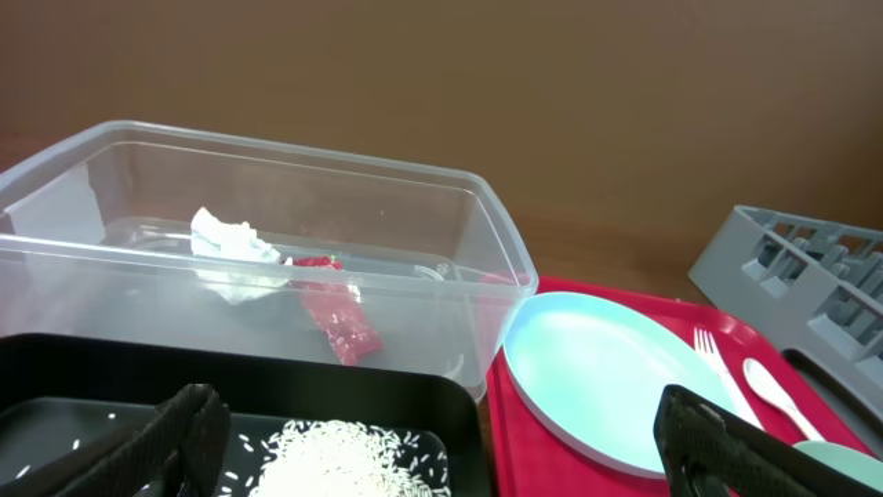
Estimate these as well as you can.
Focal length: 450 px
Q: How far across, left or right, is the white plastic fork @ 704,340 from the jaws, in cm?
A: It comes to 25.6 cm to the right.
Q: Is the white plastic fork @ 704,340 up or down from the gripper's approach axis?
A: It's down in the gripper's frame.
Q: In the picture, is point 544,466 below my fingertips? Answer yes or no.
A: Yes.
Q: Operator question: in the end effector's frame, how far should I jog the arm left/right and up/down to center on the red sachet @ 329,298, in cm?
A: The sideways and vertical offset from the gripper's axis to the red sachet @ 329,298 is 6.3 cm to the left and 6.1 cm down.
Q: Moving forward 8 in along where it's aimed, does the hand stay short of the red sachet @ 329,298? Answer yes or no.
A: No.
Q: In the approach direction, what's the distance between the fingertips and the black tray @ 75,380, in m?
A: Approx. 0.118 m.
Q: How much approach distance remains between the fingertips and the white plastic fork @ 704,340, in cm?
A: That'd be 28.2 cm.
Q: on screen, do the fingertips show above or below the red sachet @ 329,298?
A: In the shot, the fingertips are below the red sachet @ 329,298.
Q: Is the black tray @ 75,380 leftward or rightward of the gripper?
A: Left, I think.
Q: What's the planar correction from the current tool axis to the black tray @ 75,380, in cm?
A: Move the gripper 20.5 cm to the left and 10.2 cm down.
